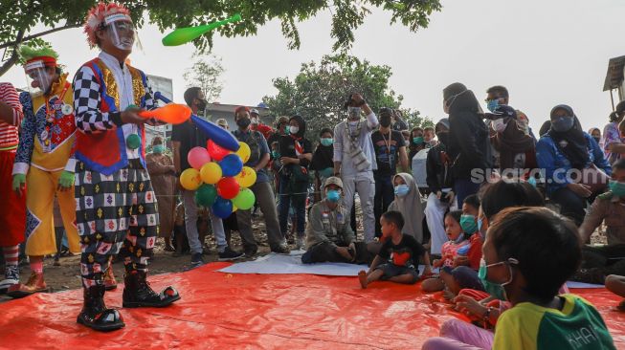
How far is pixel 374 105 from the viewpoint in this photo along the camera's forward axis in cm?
1783

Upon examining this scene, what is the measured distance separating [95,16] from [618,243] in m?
4.24

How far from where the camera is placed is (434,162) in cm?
538

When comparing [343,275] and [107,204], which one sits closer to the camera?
[107,204]

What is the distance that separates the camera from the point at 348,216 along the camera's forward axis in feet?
18.4

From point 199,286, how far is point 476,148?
2.74 meters

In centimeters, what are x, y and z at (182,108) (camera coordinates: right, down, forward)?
(-79, -40, 294)

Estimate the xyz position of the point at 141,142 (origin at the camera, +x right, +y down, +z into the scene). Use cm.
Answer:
(-113, -22, 320)

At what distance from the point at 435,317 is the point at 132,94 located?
7.96 ft

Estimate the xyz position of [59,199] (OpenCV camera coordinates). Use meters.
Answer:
(-2.07, 0.20, 3.99)

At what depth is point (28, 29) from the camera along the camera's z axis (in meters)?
6.45

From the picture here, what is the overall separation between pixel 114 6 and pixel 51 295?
2.22 meters

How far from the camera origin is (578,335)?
47.5 inches

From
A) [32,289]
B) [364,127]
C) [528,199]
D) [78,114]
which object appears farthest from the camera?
[364,127]

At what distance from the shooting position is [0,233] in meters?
3.89

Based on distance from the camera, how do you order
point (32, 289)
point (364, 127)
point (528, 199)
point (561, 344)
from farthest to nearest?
1. point (364, 127)
2. point (32, 289)
3. point (528, 199)
4. point (561, 344)

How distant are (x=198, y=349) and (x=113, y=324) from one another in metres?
0.64

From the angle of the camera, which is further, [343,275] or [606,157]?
[606,157]

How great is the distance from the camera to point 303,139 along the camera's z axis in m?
6.86

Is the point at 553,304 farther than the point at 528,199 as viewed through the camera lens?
No

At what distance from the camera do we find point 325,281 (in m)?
4.34

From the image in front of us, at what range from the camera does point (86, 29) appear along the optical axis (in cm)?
314

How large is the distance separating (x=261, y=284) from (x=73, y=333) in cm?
168
